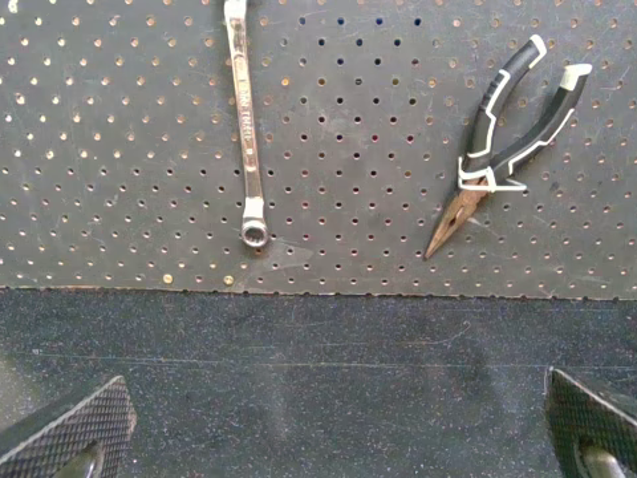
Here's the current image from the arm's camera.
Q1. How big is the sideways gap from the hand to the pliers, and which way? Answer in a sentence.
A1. The TCP must translate sideways to align with the pliers, by 0.098 m right.

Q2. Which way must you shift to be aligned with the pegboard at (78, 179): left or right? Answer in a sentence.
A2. Relative to the gripper, the pegboard is on the left.

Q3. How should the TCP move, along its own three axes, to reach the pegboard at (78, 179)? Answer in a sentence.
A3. Using the gripper's own axes, the move from the fingertips to the pegboard at (78, 179) is 0.212 m left, 0.034 m down and 0.238 m forward.

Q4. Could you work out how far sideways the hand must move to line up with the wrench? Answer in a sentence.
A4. The left-right offset of the wrench with respect to the end effector is 0.074 m left.

